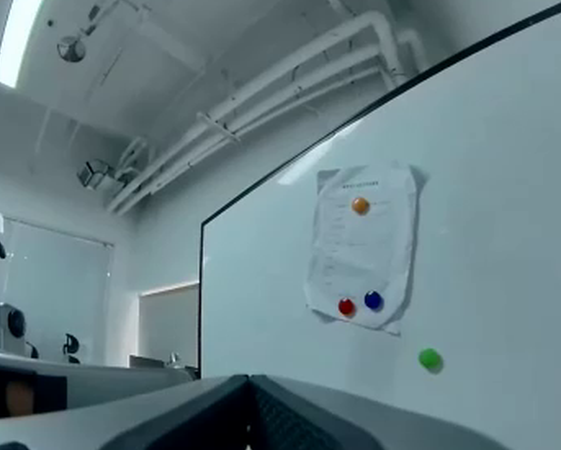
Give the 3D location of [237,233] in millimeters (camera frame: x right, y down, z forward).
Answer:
(-131, 24, 756)

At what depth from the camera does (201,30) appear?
1833 mm

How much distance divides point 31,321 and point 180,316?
5.689ft

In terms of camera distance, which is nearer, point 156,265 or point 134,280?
point 156,265

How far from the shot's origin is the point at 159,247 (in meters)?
2.642

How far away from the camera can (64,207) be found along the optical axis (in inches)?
93.24

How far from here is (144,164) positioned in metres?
2.401

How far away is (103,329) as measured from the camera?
2.291 meters

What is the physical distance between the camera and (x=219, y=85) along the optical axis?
2.318 m

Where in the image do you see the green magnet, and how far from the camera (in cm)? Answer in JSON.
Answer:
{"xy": [432, 359], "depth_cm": 30.6}

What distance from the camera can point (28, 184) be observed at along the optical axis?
206.9cm

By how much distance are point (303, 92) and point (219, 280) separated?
154.7cm

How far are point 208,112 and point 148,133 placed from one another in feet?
4.696

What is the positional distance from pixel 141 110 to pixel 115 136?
0.708 m

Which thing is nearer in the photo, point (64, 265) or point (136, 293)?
point (64, 265)

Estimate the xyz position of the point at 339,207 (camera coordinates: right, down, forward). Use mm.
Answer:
(120, -37, 507)

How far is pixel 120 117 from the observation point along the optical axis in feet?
8.297

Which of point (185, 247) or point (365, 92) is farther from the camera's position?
point (185, 247)
